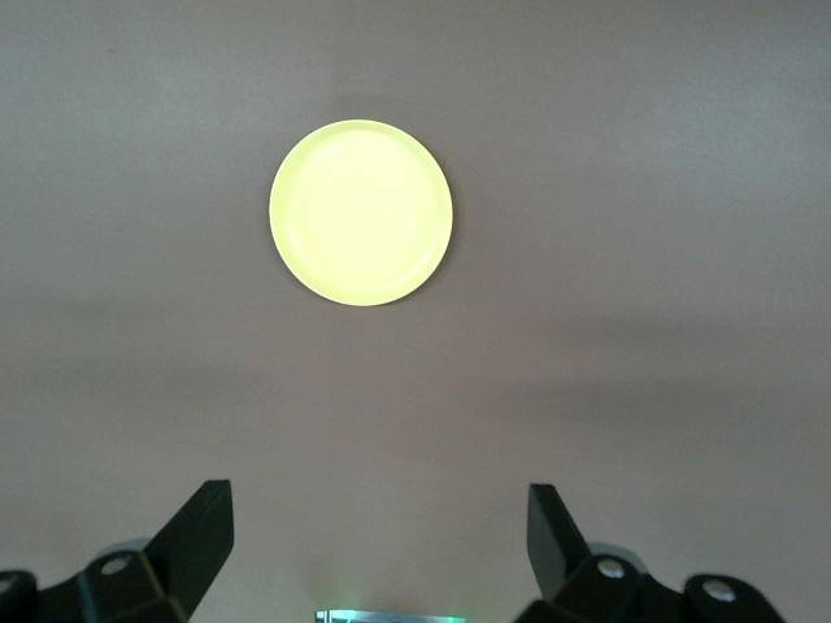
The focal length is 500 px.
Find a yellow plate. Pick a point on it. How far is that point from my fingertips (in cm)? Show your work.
Where the fingertips would meet: pixel (385, 496), depth ~ 16.4 cm
Yellow plate: pixel (361, 208), depth ~ 51.1 cm
Ahead = object depth - fingertip depth = 51.1 - 16.4 = 34.7 cm
Right of the fingertips ~ -4.7 cm
Down from the fingertips ~ -16.7 cm
Total distance = sqrt(ahead**2 + right**2 + down**2) = sqrt(34.7**2 + (-4.7)**2 + (-16.7)**2) = 38.8 cm
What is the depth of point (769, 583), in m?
0.61
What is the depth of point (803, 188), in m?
0.50
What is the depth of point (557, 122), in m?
0.49
